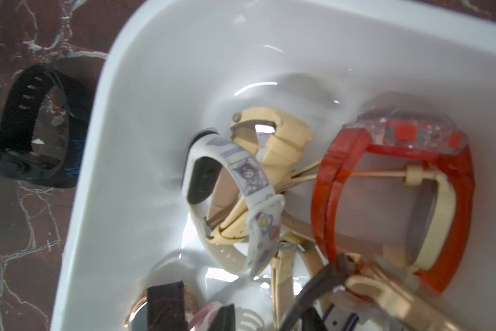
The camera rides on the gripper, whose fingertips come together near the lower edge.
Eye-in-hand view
the translucent red watch depth from viewpoint: 9 cm
finger alignment to the translucent red watch: Right 5 cm and up 6 cm
